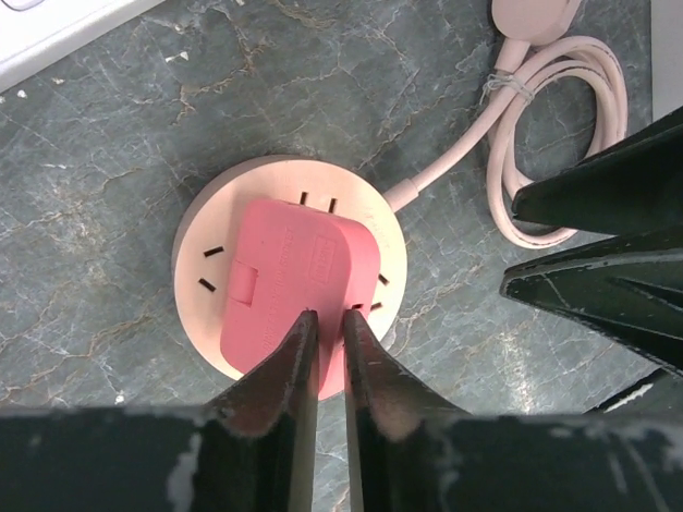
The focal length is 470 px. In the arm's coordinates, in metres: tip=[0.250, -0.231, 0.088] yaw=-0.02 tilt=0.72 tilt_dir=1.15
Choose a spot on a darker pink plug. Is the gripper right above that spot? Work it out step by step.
Darker pink plug: pixel (296, 272)
Going straight down, the gripper lands at: (277, 265)
Error right in the image ~ -0.006 m (measured in the arm's xy plane; from this camera angle, the point appears right of the landing spot)
Error up in the image ~ 0.014 m
Image right, in the arm's axes = (cos(yaw), sin(yaw)) = (cos(-0.02), sin(-0.02)) = (1.000, -0.020)
Image up, in the arm's axes = (-sin(yaw), cos(yaw)) = (0.020, 1.000)
Move = error right * image right + error up * image up = -0.006 * (1.000, -0.020) + 0.014 * (0.020, 1.000) = (-0.006, 0.014) m
Goal = tip + move = (0.250, -0.231) + (-0.006, 0.014) = (0.244, -0.217) m
Length of the move = sqrt((-0.006)**2 + 0.014**2) = 0.015 m
Lined up (within 0.02 m)? 0.015 < 0.02, so yes
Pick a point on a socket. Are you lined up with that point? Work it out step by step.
Socket: pixel (198, 309)
Going straight down, the gripper lands at: (277, 265)
Error right in the image ~ -0.038 m
Error up in the image ~ -0.008 m
Image right, in the arm's axes = (cos(yaw), sin(yaw)) = (cos(-0.02), sin(-0.02)) = (1.000, -0.020)
Image up, in the arm's axes = (-sin(yaw), cos(yaw)) = (0.020, 1.000)
Move = error right * image right + error up * image up = -0.038 * (1.000, -0.020) + (-0.008) * (0.020, 1.000) = (-0.038, -0.007) m
Goal = tip + move = (0.250, -0.231) + (-0.038, -0.007) = (0.212, -0.238) m
Length of the move = sqrt((-0.038)**2 + (-0.007)**2) = 0.039 m
Lined up (within 0.02 m)? 0.039 >= 0.02, so no
